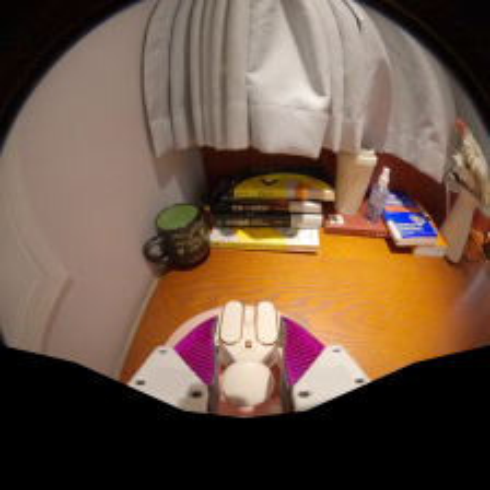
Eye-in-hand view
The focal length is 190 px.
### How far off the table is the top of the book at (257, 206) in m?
0.073 metres

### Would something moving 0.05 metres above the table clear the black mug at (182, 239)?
no

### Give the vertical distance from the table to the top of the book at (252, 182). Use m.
0.096 metres

